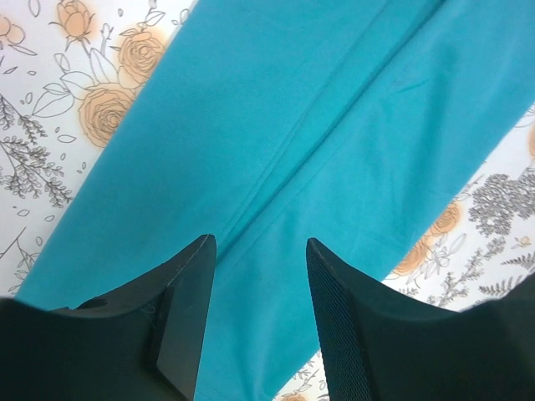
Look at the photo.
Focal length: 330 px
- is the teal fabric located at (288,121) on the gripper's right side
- yes
